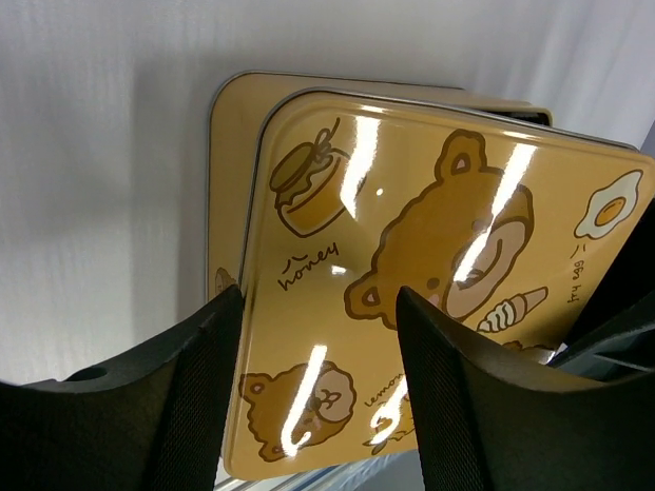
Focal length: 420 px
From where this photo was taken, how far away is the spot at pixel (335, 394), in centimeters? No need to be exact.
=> approximately 18 cm
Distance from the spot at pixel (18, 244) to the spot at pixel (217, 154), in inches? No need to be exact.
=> approximately 3 in
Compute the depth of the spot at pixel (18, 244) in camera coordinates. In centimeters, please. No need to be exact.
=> approximately 14 cm
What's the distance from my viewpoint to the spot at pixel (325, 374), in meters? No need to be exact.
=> approximately 0.17 m
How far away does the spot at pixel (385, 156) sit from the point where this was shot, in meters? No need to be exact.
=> approximately 0.13 m
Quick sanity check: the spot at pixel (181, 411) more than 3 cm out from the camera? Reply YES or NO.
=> YES
